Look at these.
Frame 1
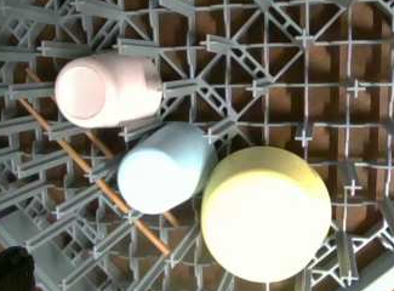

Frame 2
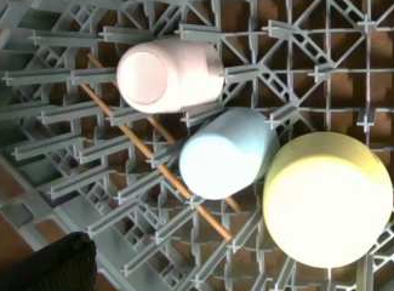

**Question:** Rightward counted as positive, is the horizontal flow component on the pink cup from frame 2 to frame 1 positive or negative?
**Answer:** negative

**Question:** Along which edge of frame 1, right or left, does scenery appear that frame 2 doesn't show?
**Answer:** right

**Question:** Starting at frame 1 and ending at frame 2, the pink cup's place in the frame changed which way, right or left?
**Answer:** right

